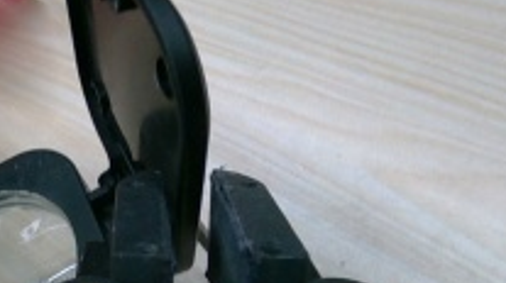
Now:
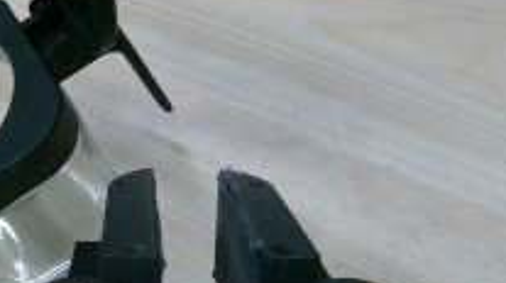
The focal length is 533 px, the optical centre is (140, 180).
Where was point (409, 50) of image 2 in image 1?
[462, 209]
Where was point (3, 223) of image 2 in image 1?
out of view
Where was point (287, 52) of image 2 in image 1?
[337, 194]
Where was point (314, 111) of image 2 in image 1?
[361, 263]
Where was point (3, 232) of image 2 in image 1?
out of view
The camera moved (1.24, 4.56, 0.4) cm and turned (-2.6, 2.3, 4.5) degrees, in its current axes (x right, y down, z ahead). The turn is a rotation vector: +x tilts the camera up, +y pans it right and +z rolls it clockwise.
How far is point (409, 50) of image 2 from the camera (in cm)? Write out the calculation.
In image 1: (462, 209)
Lens distortion: small
Corrected for the turn = (462, 209) rotated by (2.6, -2.3, -4.5) degrees = (434, 160)
Disparity in y = 160 - 50 = 110 px
Pixels from centre = 160 - 180 = -20 px
Depth = (focal length · move down - pixels from centre · move ahead) / disparity = (533 · 4.56 - (-20) · 0.4) / 110 = (2430.48 - (-8)) / 110 = 2438.48 / 110 = 22.2 cm
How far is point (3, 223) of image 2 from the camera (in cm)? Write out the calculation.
In image 1: out of view, so can't triangulate
Depth by eye ≈ 15.5 cm
